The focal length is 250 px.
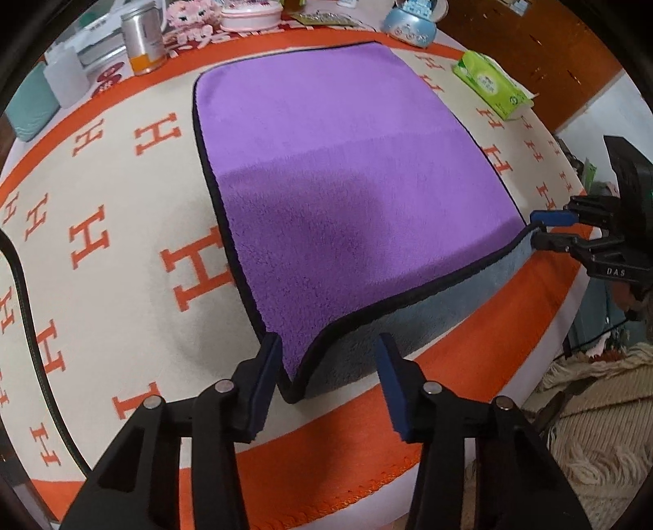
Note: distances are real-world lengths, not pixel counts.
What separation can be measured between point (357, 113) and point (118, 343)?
274 millimetres

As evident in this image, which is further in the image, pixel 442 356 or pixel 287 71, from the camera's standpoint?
pixel 287 71

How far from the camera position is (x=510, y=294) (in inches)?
7.49

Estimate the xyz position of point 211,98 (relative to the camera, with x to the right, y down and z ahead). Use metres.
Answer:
(-0.109, -0.171, 0.178)

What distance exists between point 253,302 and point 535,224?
0.262m

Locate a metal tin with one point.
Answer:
(143, 42)

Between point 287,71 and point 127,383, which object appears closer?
point 127,383

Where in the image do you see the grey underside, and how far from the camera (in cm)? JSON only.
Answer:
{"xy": [408, 326], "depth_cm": 13.9}

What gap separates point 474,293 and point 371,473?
145 mm

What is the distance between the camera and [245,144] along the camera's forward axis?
6.72 inches

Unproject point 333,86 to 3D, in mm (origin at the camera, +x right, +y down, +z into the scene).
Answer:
(8, -197, 207)

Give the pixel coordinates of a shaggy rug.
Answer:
(591,427)

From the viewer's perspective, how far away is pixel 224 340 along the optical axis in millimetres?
141

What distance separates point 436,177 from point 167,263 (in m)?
0.229

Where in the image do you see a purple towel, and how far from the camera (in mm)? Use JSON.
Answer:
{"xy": [347, 162], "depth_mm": 183}

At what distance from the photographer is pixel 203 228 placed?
155 mm

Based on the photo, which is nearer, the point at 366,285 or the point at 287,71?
the point at 366,285

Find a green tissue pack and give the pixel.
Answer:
[492, 83]

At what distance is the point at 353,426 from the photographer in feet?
0.461

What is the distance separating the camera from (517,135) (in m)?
0.285

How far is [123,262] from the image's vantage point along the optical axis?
137mm

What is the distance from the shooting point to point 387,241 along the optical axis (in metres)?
0.173
